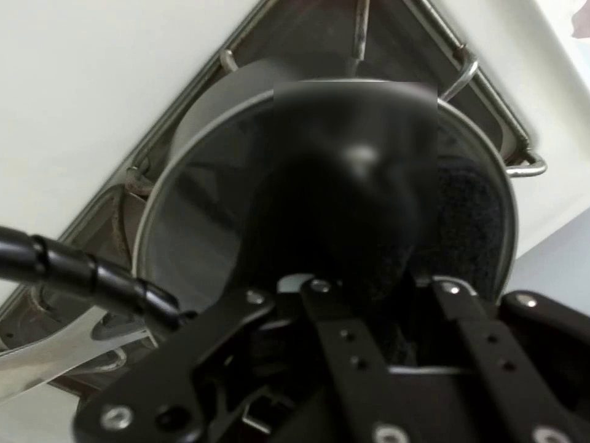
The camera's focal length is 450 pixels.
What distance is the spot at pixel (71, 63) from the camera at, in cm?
Its depth is about 26.7cm.

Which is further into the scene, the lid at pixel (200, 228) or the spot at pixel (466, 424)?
The lid at pixel (200, 228), I'd say.

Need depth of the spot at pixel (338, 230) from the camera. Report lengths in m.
Its depth is about 0.147m.

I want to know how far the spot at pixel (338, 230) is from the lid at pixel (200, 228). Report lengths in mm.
About 59mm, straight-line.

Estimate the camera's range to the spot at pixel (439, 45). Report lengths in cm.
The depth is 29.5cm.

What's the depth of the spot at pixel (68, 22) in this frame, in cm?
Roughly 25.5cm.

